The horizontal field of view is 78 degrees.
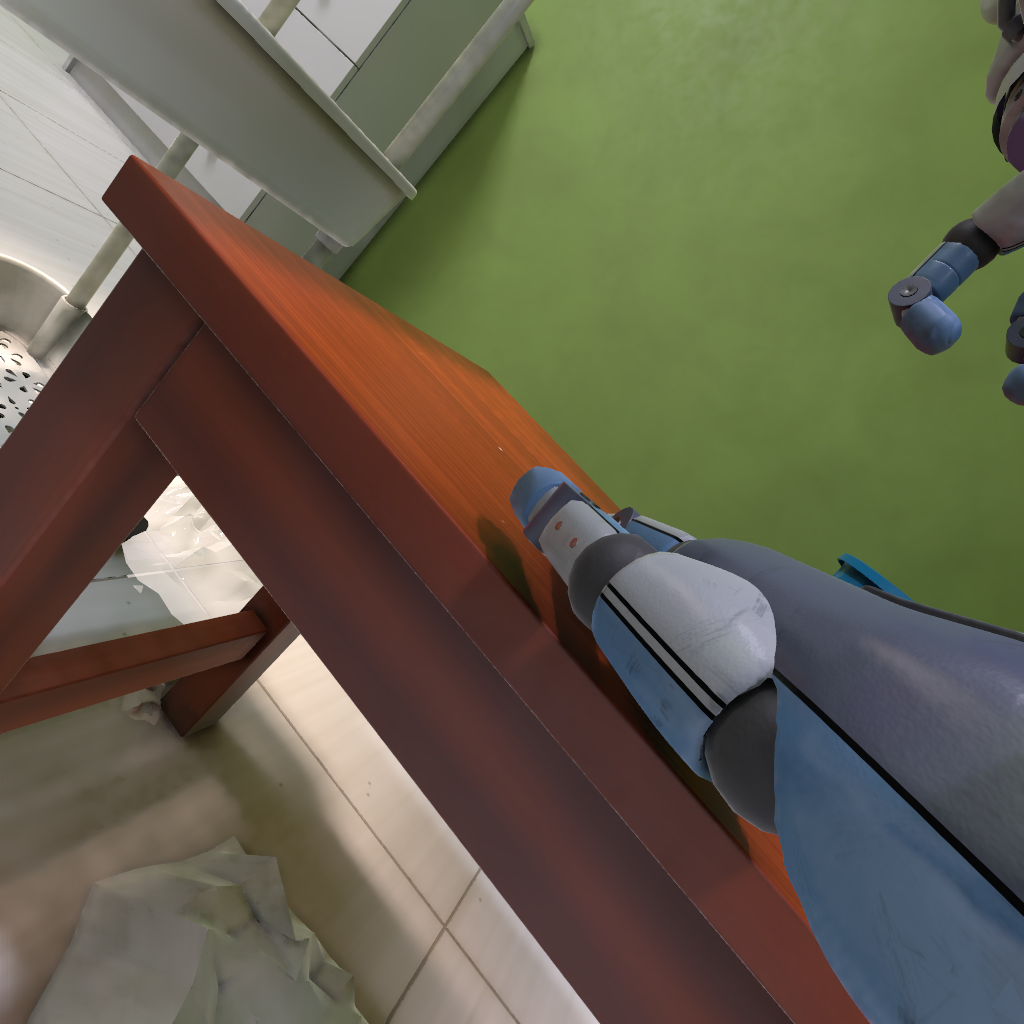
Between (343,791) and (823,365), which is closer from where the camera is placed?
(343,791)

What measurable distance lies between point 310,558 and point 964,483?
5.644 ft

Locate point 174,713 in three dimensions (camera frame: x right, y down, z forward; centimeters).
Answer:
(-25.3, 15.1, 47.2)

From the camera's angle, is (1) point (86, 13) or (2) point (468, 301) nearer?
(1) point (86, 13)

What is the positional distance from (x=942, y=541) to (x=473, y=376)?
1.545 m

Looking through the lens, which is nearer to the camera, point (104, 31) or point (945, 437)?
point (104, 31)

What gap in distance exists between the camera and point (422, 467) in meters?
0.157

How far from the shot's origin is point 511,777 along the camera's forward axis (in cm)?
15.6

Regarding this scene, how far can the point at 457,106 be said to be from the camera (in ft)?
5.745

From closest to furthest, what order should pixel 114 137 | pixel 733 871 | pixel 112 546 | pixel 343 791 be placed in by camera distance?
pixel 733 871
pixel 112 546
pixel 343 791
pixel 114 137

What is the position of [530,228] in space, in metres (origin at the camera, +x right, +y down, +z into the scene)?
(0.052, -0.799, 1.774)

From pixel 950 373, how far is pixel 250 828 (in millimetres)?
1690

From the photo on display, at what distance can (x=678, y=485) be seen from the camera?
5.476 ft

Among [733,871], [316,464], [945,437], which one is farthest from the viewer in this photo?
[945,437]

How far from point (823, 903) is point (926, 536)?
1.733m

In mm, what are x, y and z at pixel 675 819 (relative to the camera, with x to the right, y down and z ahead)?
(34, 63, 130)

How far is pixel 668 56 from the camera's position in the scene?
1656 mm

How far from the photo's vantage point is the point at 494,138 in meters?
1.800

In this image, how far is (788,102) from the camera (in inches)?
61.96

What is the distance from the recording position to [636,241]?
168.9 centimetres

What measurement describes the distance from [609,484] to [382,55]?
1170mm

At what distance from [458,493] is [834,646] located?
0.107 m

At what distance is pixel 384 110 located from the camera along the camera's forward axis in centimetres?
159.0
